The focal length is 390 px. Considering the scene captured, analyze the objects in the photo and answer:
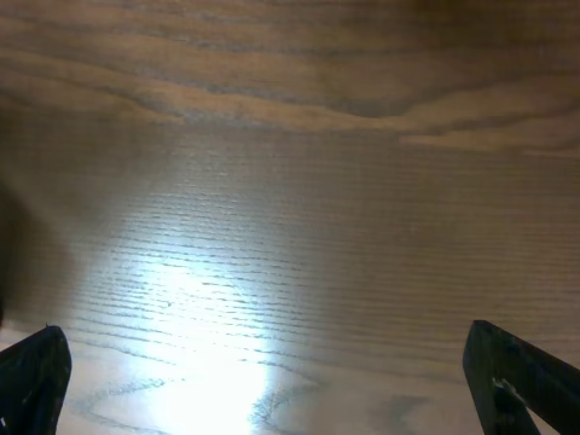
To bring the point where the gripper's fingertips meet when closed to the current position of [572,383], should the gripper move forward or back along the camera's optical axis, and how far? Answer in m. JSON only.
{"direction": "back", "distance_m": 0.026}

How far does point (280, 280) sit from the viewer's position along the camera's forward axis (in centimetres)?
27.3

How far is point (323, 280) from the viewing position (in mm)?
273

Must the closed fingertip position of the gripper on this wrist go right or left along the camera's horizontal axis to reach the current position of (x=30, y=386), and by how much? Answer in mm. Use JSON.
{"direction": "left", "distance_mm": 47}

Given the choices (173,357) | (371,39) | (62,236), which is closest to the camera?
(371,39)

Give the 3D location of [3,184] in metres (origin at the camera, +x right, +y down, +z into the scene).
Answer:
(-0.198, -0.023, 0.254)

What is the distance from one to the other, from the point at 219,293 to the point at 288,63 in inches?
6.28

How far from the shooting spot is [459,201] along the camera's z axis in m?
0.263

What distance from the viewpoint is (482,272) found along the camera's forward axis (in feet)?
0.898

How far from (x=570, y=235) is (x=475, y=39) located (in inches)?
5.57

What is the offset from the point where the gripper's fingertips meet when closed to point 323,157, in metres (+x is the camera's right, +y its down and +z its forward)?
(0.028, -0.073, 0.161)

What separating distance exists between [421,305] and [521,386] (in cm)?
21.0

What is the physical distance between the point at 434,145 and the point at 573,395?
0.684ft

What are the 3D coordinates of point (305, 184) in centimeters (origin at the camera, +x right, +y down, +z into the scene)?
(0.9, -2.2, 25.9)

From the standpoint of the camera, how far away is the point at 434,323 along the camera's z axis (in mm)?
281

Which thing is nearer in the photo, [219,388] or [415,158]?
[415,158]

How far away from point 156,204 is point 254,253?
0.243ft

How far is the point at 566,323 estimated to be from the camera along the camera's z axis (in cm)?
28.2

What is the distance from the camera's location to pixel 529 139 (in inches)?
10.07

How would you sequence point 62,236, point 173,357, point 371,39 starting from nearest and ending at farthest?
point 371,39, point 62,236, point 173,357

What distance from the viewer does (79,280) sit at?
27.0cm

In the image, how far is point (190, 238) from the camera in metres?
0.265

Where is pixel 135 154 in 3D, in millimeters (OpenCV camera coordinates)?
(-102, -42, 252)

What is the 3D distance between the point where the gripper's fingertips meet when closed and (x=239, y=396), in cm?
22.3

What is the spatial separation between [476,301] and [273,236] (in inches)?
5.76

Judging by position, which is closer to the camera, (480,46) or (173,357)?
(480,46)
